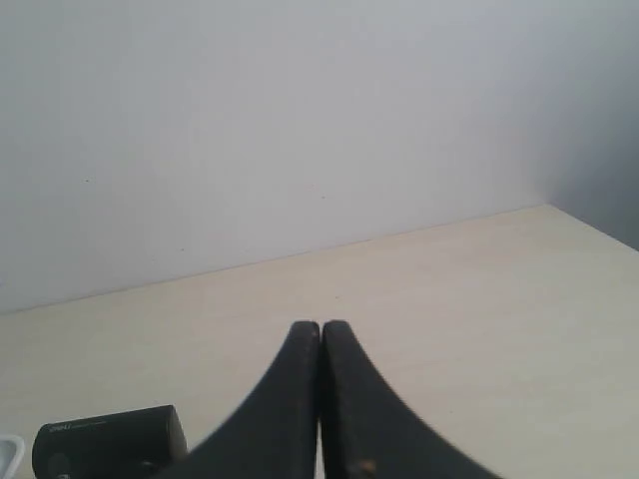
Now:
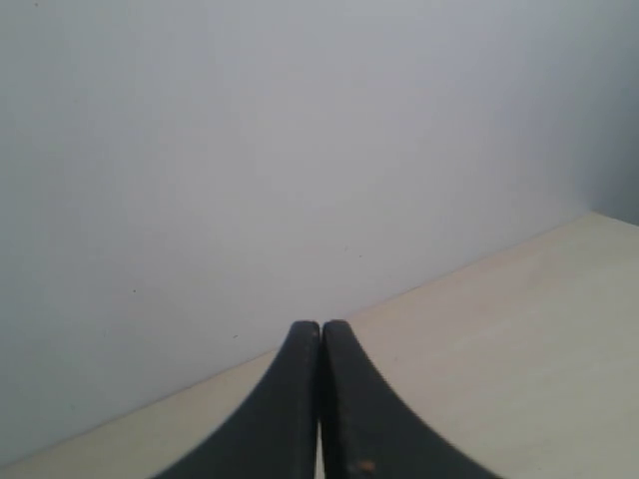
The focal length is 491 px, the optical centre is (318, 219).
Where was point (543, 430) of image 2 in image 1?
[461, 381]
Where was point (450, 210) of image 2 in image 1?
[419, 171]
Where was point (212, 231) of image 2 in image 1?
[179, 137]
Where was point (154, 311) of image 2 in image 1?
[102, 207]
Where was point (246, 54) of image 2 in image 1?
out of view
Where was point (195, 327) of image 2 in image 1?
[142, 232]
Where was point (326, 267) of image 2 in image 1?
[287, 201]
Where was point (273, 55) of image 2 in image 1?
out of view
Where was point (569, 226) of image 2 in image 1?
[523, 212]
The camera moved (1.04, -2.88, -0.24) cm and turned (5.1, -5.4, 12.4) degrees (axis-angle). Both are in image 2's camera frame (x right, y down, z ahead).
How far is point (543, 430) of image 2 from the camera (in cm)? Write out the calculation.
Same point in image 1: (461, 381)
Lens distortion: small
With the camera's turn undone = (461, 381) rotated by (-5.1, 5.4, -12.4) degrees = (557, 395)
Disparity in y = 395 − 430 = -35 px
Pixels from centre = 395 − 219 = 176 px
Depth = (focal length × move down − pixels from centre × move ahead) / disparity = (491 × (-2.88) − 176 × (-0.24)) / (-35) = (-1414.08 − (-42.24)) / (-35) = -1371.84 / (-35) = 39.2 cm
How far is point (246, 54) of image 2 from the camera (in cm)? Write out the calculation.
Same point in image 1: out of view, so can't triangulate
Estimated depth ≈ 55.6 cm
